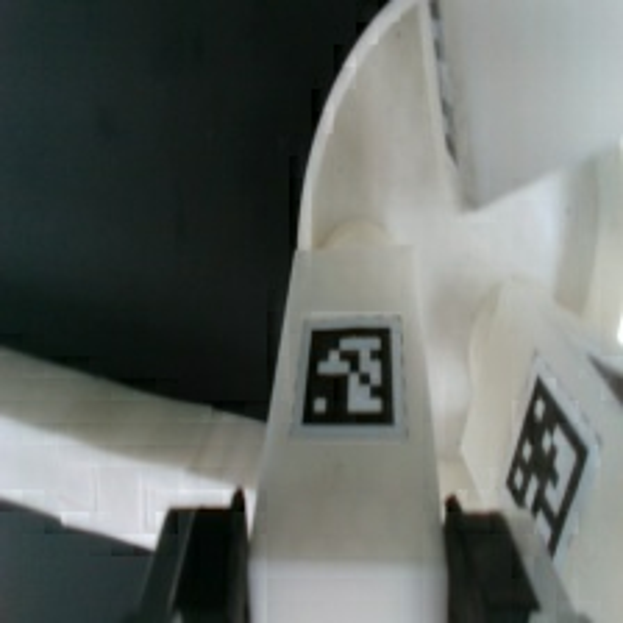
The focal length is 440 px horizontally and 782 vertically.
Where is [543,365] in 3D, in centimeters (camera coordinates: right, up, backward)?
(5.9, -0.9, -11.5)

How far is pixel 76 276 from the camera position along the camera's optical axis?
7.26 inches

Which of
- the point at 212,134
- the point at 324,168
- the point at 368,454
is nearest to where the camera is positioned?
the point at 368,454

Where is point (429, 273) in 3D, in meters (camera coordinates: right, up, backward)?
(0.041, 0.007, -0.158)

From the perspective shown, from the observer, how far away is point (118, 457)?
0.526 feet

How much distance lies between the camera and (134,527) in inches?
6.46

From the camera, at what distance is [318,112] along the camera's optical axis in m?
0.160

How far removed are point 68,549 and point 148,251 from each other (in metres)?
0.099

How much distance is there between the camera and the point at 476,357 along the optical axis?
0.157 meters

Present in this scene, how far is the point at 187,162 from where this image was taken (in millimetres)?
170

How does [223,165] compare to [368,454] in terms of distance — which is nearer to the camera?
[368,454]

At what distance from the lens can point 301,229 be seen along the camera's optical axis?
0.479 ft

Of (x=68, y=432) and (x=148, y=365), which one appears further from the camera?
(x=148, y=365)

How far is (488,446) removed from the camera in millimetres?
138

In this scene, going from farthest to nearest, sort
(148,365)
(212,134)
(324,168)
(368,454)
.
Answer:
(148,365) > (212,134) > (324,168) > (368,454)

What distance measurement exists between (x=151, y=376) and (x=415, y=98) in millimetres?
125

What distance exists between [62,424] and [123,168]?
0.197 feet

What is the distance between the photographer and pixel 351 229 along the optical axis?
15.4 centimetres

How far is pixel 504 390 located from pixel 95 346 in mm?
161

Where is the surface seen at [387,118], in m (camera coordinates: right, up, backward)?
(0.024, 0.035, -0.147)

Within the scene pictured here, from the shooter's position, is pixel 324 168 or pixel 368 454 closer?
pixel 368 454

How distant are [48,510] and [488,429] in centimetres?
16.0

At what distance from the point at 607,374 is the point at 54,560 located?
0.232 m
